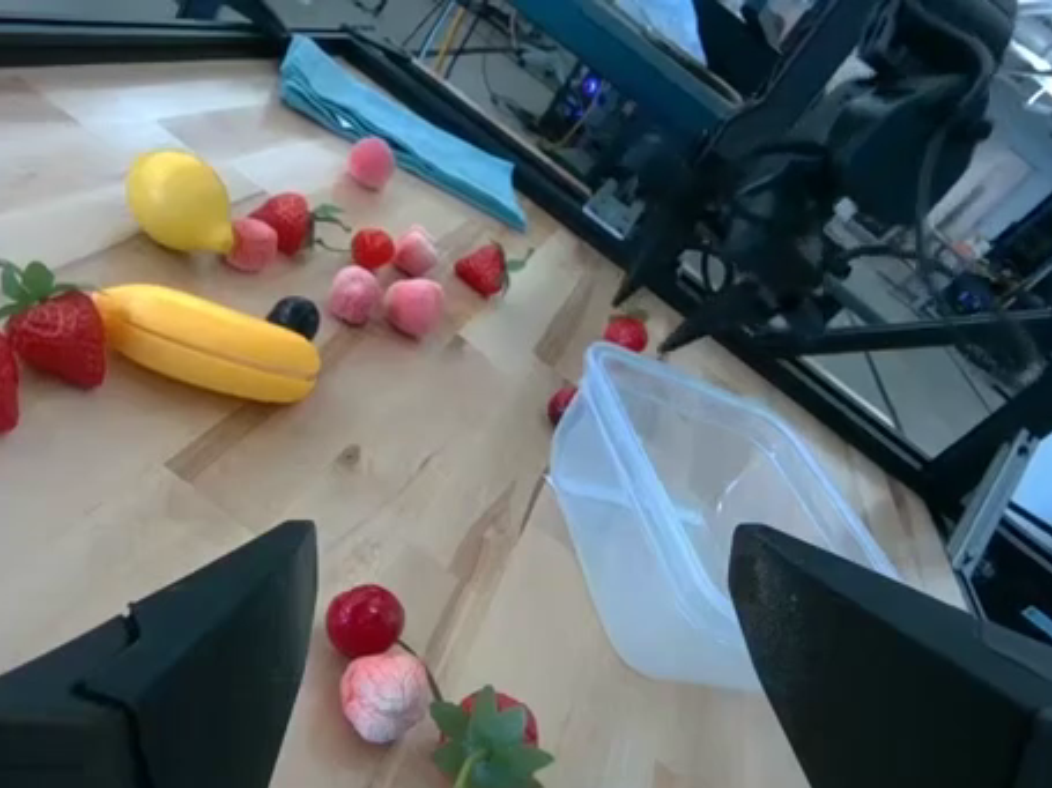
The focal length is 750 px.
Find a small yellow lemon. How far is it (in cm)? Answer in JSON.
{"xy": [179, 202], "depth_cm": 40.6}
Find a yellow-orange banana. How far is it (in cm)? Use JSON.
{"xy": [209, 347], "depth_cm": 33.5}
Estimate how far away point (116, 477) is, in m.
0.299
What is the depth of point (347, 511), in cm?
35.7
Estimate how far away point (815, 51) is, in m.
0.565
